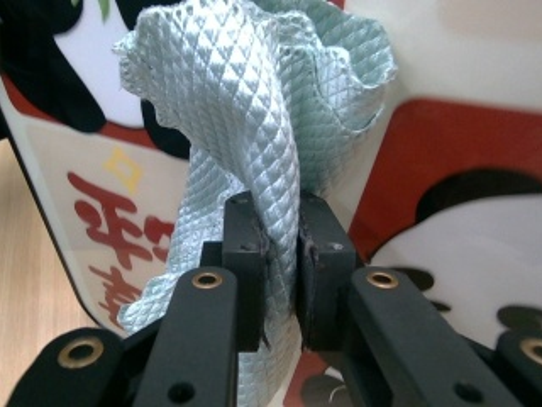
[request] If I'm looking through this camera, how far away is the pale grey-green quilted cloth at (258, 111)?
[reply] About 7.6cm
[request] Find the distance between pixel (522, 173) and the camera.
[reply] About 8.3cm
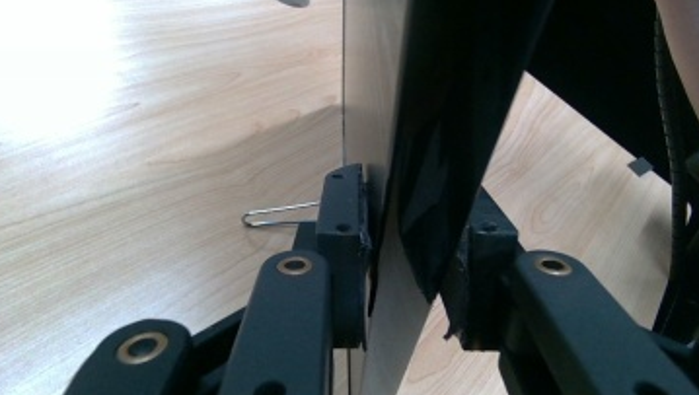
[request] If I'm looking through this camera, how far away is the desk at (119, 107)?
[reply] About 32.0cm
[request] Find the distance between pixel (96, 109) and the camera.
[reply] About 31.2cm
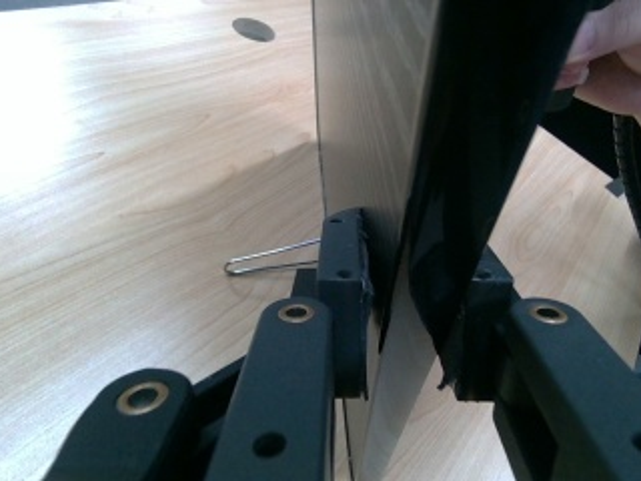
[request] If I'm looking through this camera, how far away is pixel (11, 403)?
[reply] About 21.8cm
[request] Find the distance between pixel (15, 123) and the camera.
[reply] About 32.3cm
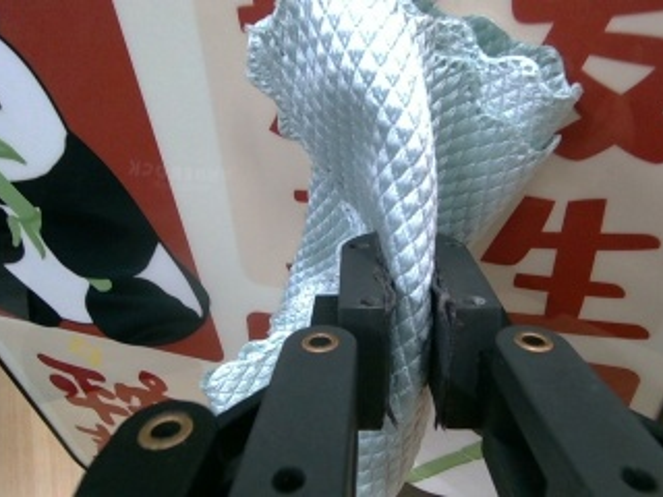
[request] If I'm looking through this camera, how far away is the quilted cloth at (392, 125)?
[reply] About 7.5cm
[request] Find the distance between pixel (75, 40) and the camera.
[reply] About 12.1cm
